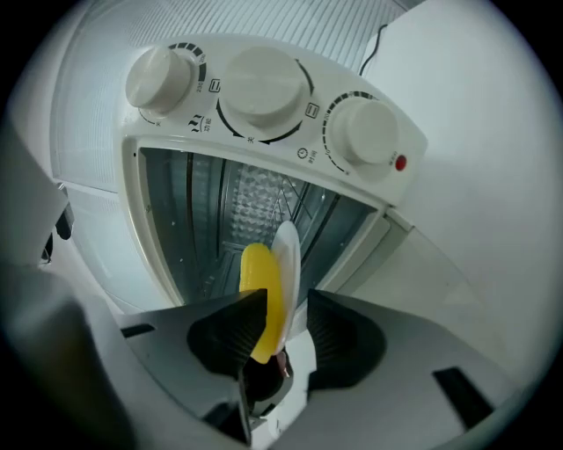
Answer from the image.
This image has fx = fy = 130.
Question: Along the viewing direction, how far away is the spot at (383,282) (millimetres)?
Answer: Approx. 117 millimetres

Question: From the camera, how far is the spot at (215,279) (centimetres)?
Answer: Approx. 31.9 centimetres

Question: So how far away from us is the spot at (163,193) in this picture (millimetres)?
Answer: Approx. 114 millimetres

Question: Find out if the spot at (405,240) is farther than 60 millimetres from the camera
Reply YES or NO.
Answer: YES

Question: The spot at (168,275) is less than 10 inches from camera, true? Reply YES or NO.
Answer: YES

